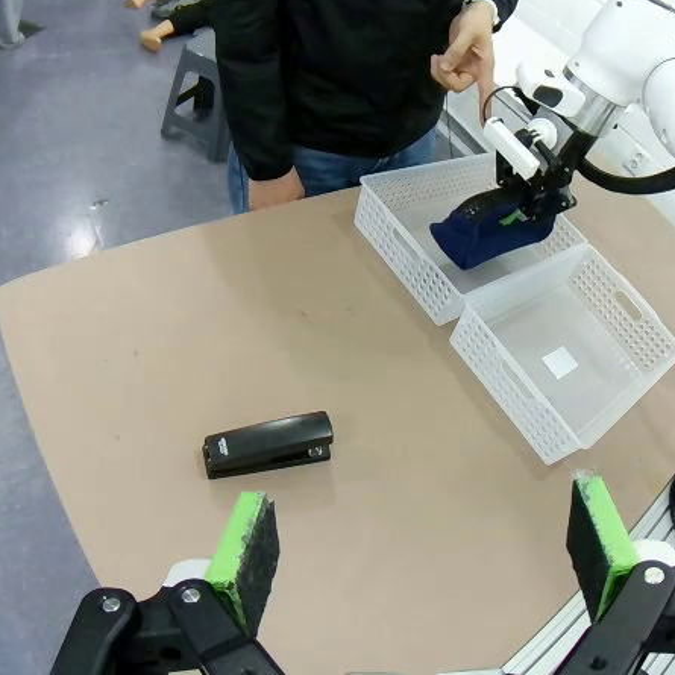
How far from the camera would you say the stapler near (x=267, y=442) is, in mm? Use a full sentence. From the viewpoint of this photo, the stapler near (x=267, y=442) is 465 mm away.
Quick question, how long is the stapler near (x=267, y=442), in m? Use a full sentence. The estimate for the length of the stapler near (x=267, y=442) is 0.116 m.
